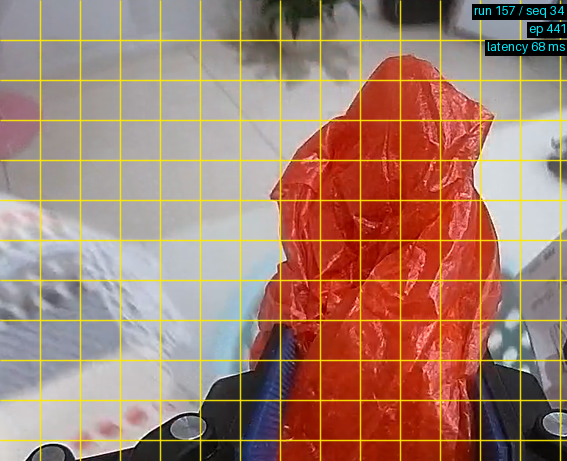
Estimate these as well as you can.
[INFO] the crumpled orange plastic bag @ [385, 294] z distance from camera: 9.7 centimetres
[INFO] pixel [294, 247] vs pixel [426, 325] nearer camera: Pixel [426, 325]
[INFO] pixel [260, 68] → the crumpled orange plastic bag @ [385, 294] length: 179.6 centimetres
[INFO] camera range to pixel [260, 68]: 177.7 centimetres
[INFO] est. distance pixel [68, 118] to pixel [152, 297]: 148.9 centimetres
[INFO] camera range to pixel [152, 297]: 22.0 centimetres
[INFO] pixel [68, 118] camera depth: 148.7 centimetres
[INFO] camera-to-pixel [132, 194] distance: 128.4 centimetres
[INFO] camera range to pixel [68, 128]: 145.2 centimetres
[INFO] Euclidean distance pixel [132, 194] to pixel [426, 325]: 127.9 centimetres
